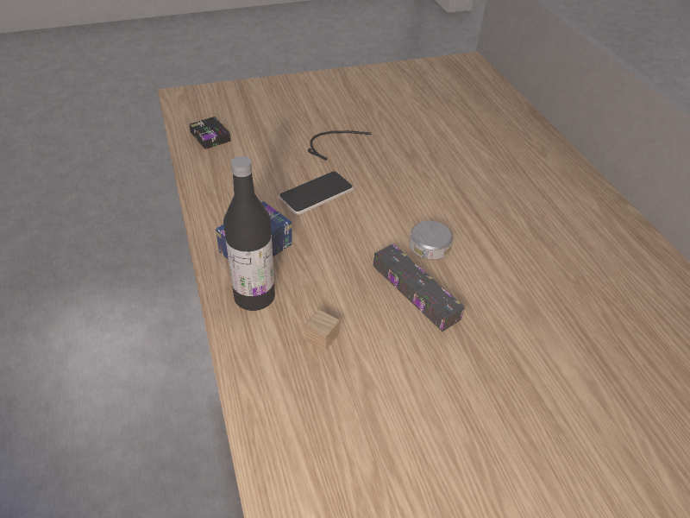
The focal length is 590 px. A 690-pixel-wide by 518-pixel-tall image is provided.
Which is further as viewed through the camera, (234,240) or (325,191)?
(325,191)

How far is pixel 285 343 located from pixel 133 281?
134.7 cm

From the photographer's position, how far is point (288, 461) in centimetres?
86.9

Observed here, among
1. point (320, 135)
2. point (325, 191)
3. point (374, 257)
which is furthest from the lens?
point (320, 135)

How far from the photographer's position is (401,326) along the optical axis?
1.054 meters

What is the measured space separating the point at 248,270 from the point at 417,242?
1.159ft

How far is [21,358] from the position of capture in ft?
6.317

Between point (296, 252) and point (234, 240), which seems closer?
point (234, 240)

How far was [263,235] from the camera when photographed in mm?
950

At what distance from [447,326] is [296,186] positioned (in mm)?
490

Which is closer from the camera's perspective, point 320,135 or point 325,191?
point 325,191

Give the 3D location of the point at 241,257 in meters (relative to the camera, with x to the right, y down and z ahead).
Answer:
(-0.169, -0.002, 0.969)

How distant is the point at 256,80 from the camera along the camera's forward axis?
1641mm

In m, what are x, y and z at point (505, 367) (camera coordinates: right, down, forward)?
(0.274, 0.184, 1.003)

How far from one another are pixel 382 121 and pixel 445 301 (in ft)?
2.119

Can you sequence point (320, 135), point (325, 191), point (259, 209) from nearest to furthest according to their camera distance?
1. point (259, 209)
2. point (325, 191)
3. point (320, 135)

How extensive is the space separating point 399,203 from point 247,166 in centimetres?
50.0

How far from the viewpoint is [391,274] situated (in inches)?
43.81

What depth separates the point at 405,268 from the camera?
3.626 ft

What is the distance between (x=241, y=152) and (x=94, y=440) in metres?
0.988

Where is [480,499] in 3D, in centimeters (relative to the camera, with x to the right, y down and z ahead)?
(19.4, 34.3, 84.1)

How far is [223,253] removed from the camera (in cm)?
115.1

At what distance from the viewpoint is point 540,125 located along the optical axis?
1.543 meters
